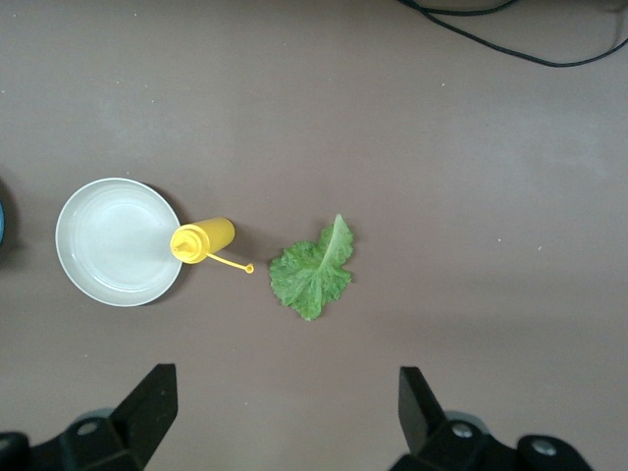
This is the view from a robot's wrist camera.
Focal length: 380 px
Query: Reading the image from its left edge, does the leaf come later than the yellow squeeze bottle at (197, 240)?
Result: Yes.
Query: Imagine showing someone this image flipped left-to-right; which object would they see farther right, the leaf or the yellow squeeze bottle at (197, 240)?
Result: The yellow squeeze bottle.
